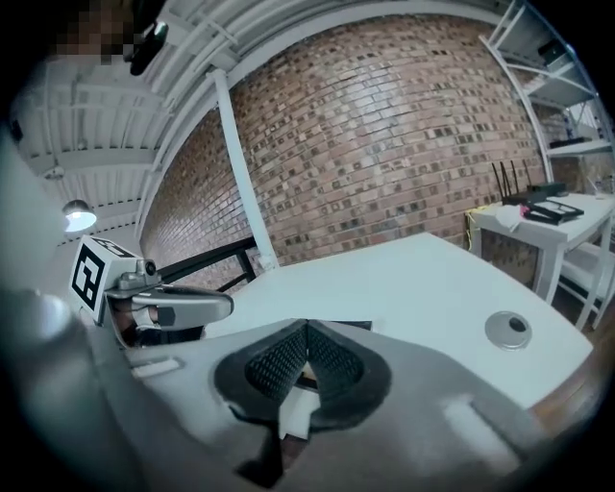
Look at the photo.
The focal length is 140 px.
camera-to-surface at (283, 130) distance:
807 millimetres
camera-to-surface at (385, 180) distance:
699 millimetres
camera-to-surface at (292, 340) distance:
87 millimetres
